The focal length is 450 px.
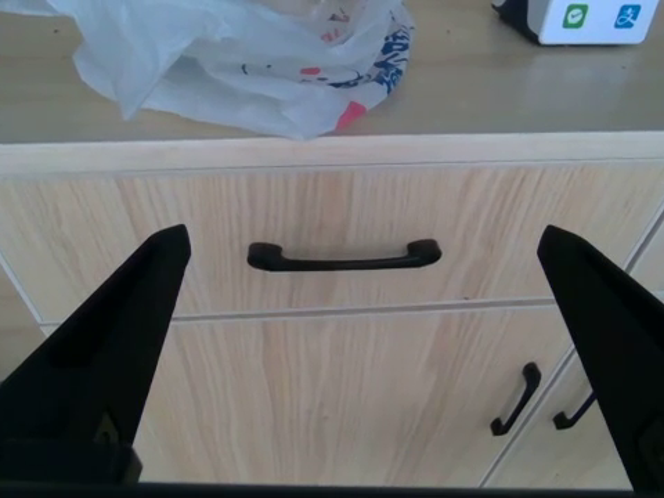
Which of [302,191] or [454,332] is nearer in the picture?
[302,191]

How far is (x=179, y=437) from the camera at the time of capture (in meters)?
0.445

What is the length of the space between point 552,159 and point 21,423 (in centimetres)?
27.4

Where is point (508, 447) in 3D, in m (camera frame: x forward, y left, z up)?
(0.503, -0.200, -0.226)

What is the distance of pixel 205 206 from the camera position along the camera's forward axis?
264 millimetres

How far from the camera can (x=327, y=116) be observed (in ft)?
0.744

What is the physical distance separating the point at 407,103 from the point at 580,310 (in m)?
0.200

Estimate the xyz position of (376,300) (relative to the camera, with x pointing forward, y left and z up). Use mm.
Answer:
(327, -32, -38)

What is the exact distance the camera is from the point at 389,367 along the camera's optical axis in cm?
38.4

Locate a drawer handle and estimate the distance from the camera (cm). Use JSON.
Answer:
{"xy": [343, 264], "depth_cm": 28.7}

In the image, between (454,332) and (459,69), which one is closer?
(459,69)

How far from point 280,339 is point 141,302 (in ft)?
0.854

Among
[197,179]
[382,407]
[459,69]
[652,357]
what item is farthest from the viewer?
[382,407]

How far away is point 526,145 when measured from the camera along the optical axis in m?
0.254

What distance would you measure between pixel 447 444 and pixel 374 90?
399 mm

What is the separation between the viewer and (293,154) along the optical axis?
0.246m

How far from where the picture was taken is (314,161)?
0.249 metres

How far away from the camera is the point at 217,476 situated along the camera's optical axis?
0.508 metres
